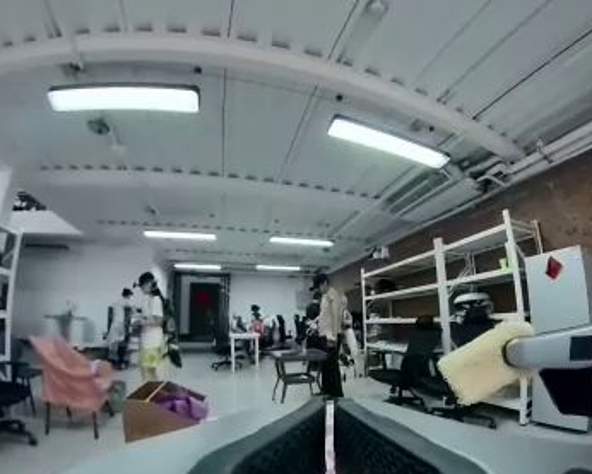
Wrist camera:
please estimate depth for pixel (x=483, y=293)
The depth is 268.4 cm.
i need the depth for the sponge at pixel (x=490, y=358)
It's 17.3 cm away.
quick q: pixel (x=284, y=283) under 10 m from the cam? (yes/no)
yes
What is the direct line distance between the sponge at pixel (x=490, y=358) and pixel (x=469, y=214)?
Somewhere around 373.9 cm.
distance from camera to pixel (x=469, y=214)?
Approximately 314.0 cm.
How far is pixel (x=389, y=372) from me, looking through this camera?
Roughly 243.6 cm from the viewpoint.
